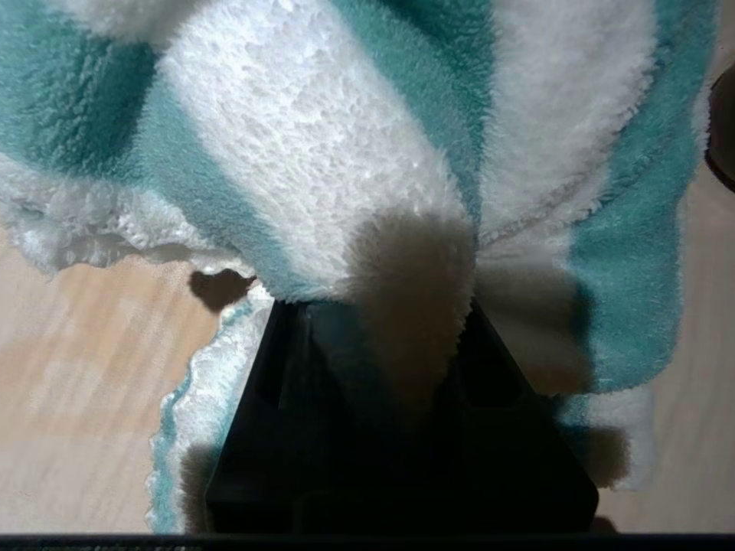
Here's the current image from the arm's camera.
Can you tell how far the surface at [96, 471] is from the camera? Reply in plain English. From the lens, the surface at [96, 471] is about 20.2 centimeters away.
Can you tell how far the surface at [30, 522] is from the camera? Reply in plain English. The surface at [30, 522] is at a depth of 19.9 centimeters.
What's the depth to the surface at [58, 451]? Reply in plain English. In this image, the depth of the surface at [58, 451] is roughly 20.3 centimeters.
